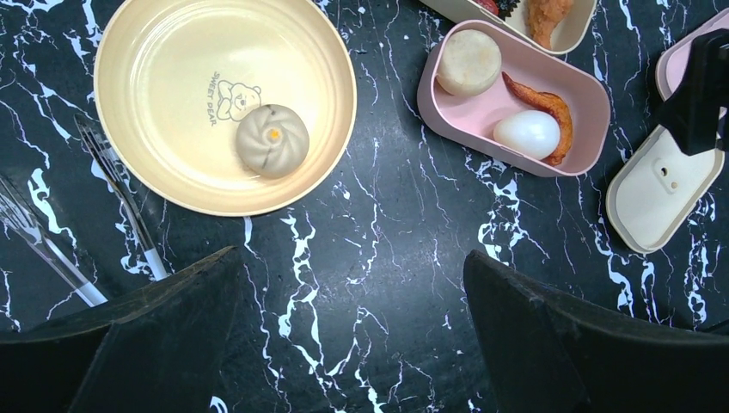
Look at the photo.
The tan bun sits thirty-two centimetres from the camera.
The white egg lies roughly twenty-six centimetres from the fingertips.
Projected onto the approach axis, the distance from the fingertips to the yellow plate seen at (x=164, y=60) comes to twenty centimetres.
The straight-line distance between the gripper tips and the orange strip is thirty-two centimetres.
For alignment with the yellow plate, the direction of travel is left.
